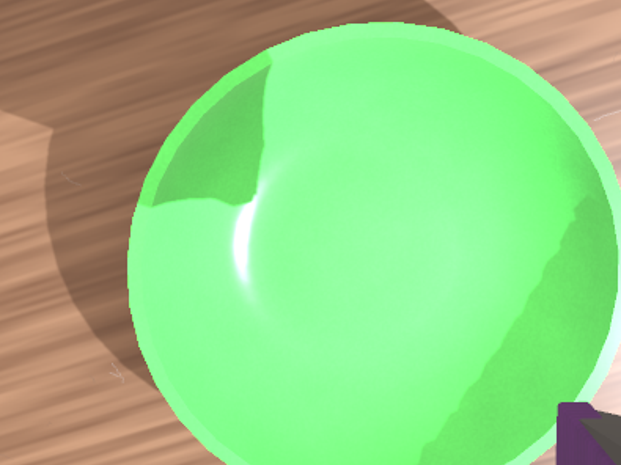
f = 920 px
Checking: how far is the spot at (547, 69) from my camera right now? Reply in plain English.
About 21.4 cm.

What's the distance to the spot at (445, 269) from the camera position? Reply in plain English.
Estimated at 22.0 cm.

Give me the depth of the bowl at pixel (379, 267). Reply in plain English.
Maybe 21.9 cm.

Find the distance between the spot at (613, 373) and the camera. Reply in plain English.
Depth: 23.0 cm.

